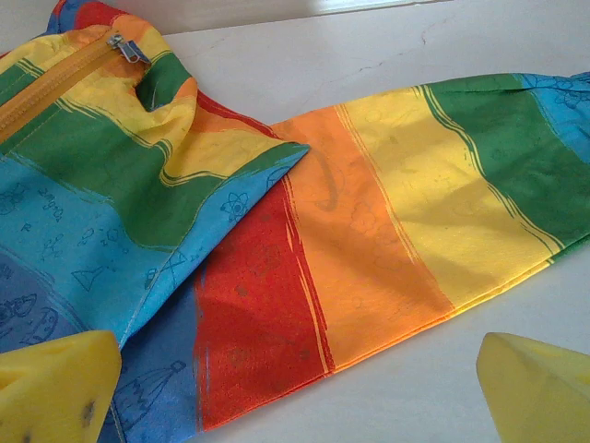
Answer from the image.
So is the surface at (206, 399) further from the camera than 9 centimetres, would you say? Yes.
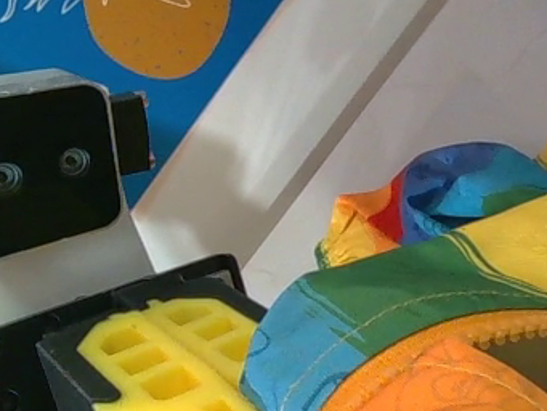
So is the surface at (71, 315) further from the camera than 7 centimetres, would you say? Yes.
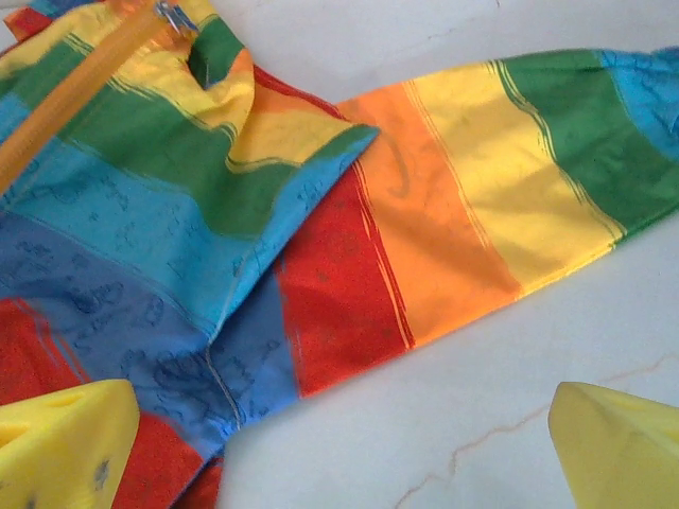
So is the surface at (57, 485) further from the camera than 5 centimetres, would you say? Yes.
